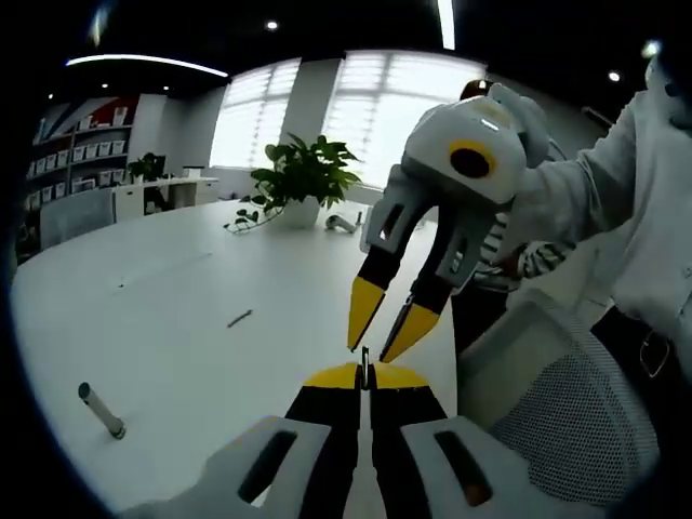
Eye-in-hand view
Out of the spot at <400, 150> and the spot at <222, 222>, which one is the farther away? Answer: the spot at <400, 150>
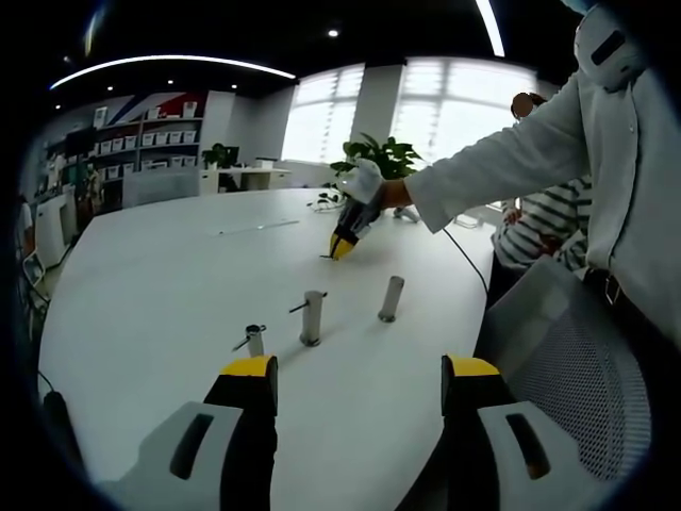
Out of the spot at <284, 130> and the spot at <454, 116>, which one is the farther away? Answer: the spot at <284, 130>
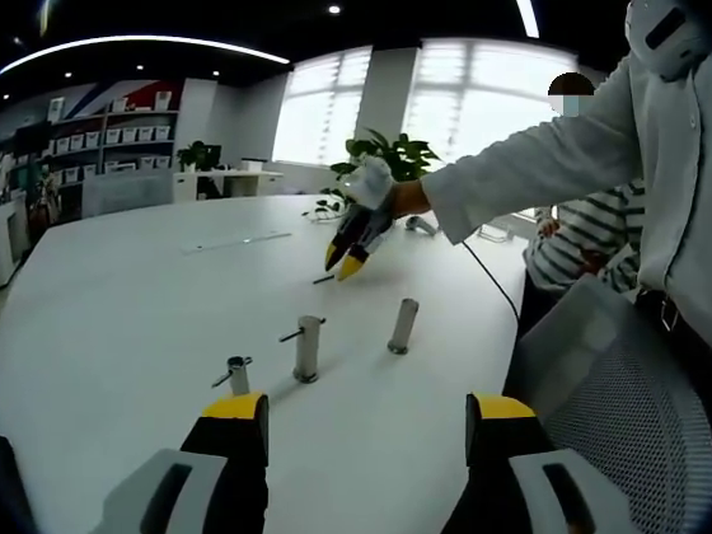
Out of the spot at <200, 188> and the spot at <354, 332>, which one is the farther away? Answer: the spot at <200, 188>
